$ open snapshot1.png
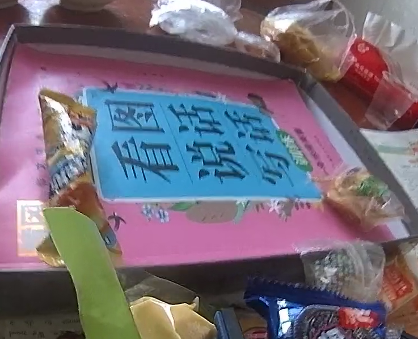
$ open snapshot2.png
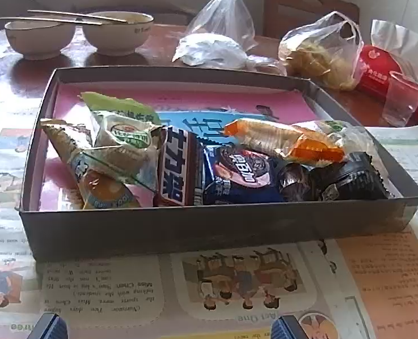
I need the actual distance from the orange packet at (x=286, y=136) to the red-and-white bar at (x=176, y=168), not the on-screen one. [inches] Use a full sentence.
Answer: Taking depth into account, the orange packet at (x=286, y=136) and the red-and-white bar at (x=176, y=168) are 3.4 inches apart.
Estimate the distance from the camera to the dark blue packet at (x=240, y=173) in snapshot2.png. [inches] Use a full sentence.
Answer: Relative to the camera, the dark blue packet at (x=240, y=173) in snapshot2.png sits at a depth of 9.4 inches.
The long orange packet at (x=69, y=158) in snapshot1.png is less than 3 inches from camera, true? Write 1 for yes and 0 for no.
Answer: 0
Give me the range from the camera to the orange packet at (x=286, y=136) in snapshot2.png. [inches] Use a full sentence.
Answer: The camera sees the orange packet at (x=286, y=136) in snapshot2.png at a depth of 9.9 inches.
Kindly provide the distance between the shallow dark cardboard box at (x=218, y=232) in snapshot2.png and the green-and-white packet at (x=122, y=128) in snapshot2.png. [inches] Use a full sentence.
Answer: From the shallow dark cardboard box at (x=218, y=232) in snapshot2.png to the green-and-white packet at (x=122, y=128) in snapshot2.png it is 3.5 inches.
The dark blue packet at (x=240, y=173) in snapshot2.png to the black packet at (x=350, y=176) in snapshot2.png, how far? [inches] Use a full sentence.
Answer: Going straight from the dark blue packet at (x=240, y=173) in snapshot2.png to the black packet at (x=350, y=176) in snapshot2.png covers 3.1 inches.
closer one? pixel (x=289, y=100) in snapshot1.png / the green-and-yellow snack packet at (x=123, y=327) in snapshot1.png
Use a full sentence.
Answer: Weighing pixel (x=289, y=100) in snapshot1.png against the green-and-yellow snack packet at (x=123, y=327) in snapshot1.png for camera distance, the nearer is the green-and-yellow snack packet at (x=123, y=327) in snapshot1.png.
